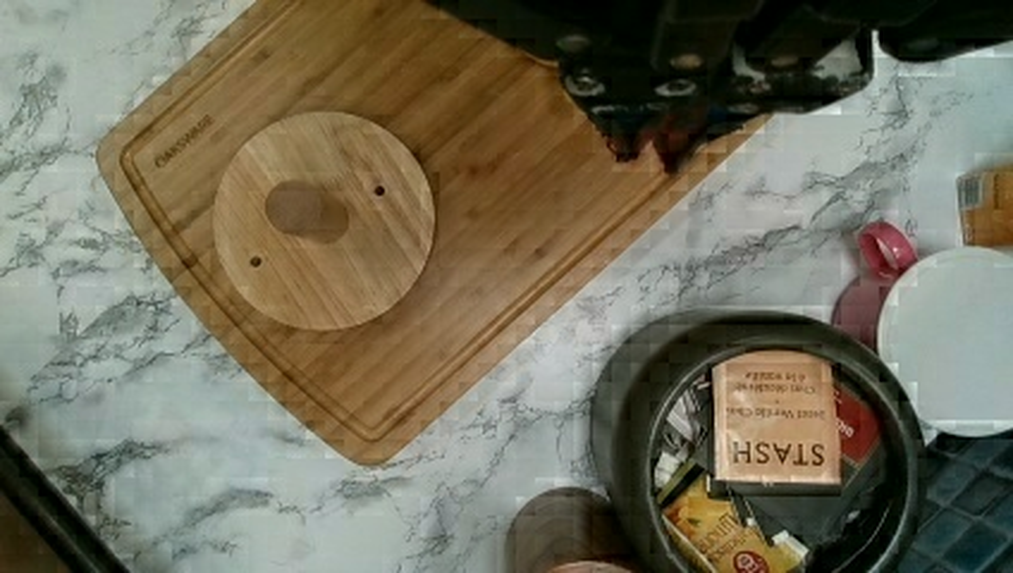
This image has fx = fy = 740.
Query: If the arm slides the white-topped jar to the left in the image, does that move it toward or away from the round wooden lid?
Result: toward
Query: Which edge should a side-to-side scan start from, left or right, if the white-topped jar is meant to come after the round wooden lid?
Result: left
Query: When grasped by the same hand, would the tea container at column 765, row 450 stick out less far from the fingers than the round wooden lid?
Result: yes
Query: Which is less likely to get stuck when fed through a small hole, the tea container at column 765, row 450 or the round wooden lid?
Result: the tea container
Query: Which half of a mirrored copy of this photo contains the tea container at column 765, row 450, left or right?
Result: left
